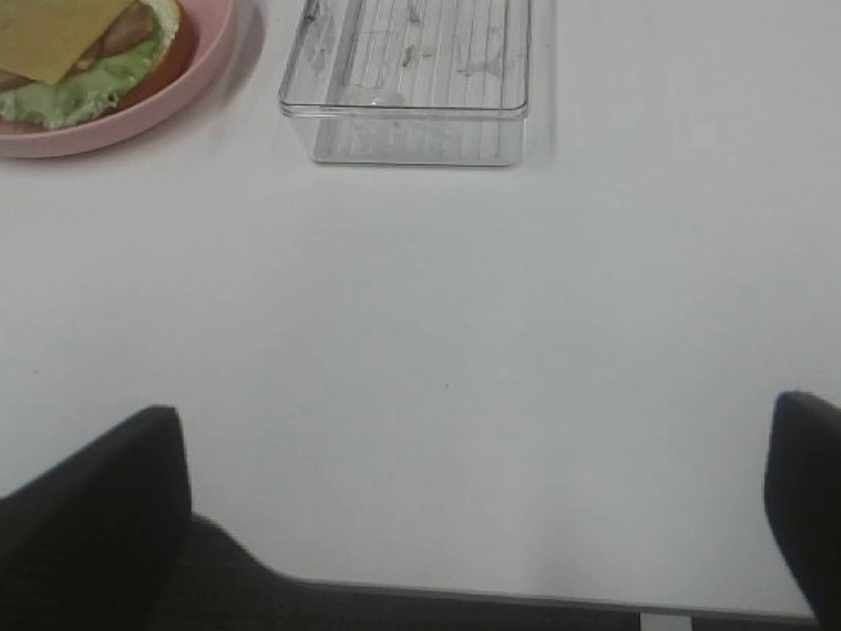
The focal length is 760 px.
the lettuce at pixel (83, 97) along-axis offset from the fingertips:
345 millimetres
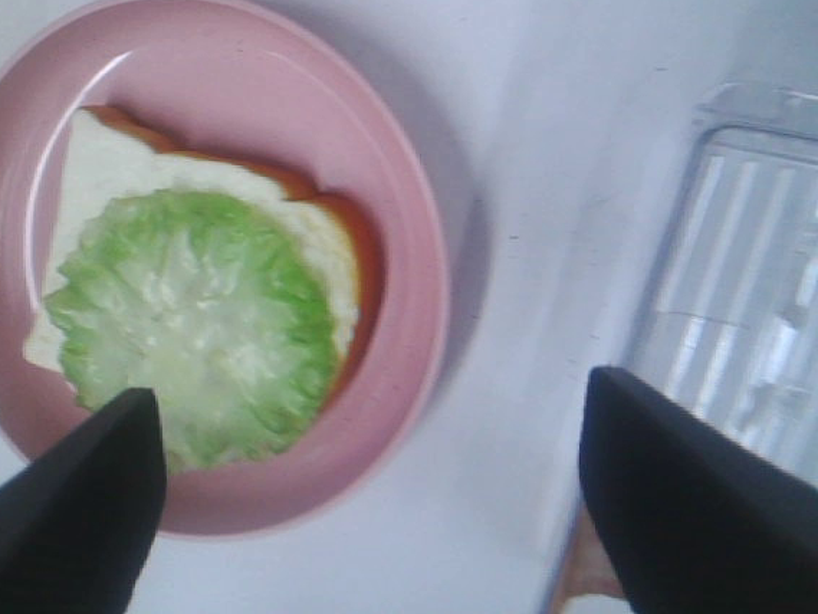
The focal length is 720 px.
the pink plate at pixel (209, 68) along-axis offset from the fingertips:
181 millimetres
